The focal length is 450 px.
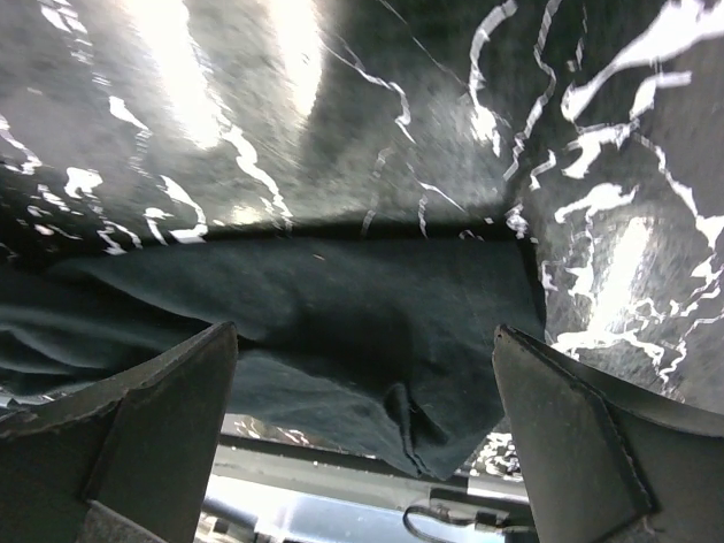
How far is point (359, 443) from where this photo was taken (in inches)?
9.92

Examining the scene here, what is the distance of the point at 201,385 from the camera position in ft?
0.389

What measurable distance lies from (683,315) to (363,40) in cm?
15.1

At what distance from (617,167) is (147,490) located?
14.2cm

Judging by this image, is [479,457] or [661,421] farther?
[479,457]

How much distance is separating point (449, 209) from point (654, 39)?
70mm

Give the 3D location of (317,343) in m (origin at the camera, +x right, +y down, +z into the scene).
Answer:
(-0.020, 0.033, 0.204)

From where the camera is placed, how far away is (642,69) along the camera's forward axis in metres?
0.105

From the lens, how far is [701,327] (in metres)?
0.168

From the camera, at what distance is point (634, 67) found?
10.5 cm

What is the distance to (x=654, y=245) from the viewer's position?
144 millimetres

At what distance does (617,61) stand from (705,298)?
0.327 ft

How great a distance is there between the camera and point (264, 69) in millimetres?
127

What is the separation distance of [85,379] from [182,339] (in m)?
0.075

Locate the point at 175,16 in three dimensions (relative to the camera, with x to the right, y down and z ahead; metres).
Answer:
(-0.050, -0.068, 0.120)

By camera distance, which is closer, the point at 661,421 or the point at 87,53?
the point at 661,421

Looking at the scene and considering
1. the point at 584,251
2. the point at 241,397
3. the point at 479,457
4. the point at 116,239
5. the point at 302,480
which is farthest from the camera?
the point at 302,480

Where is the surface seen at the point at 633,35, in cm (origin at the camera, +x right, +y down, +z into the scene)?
(6.1, -5.3, 10.0)

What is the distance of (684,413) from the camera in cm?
7.5

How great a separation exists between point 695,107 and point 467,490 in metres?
0.370

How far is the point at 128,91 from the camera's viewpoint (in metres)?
0.142

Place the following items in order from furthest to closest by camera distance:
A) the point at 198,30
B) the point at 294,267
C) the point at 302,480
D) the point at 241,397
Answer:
the point at 302,480 → the point at 241,397 → the point at 294,267 → the point at 198,30

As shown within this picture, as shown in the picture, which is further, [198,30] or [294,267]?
[294,267]
